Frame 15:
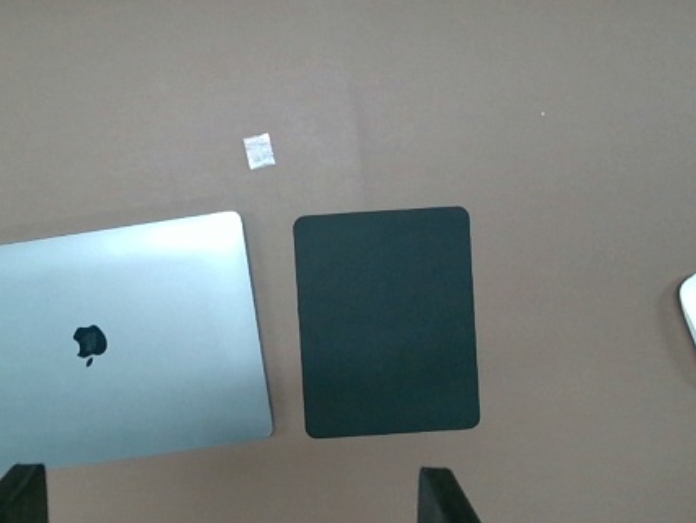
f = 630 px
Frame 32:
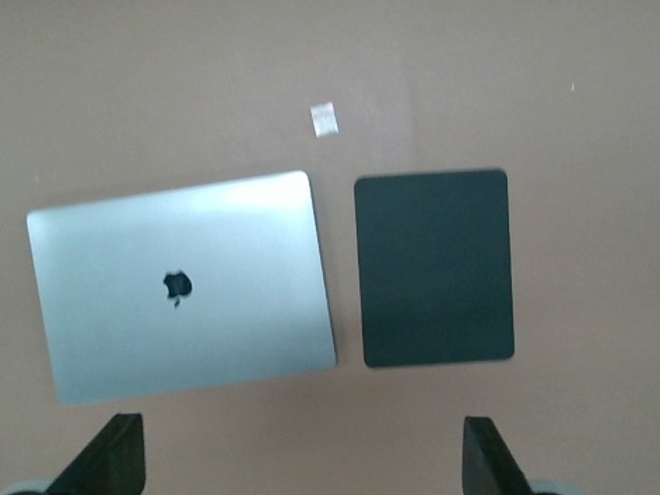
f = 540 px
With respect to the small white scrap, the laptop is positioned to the left in the frame.
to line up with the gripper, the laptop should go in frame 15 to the right.
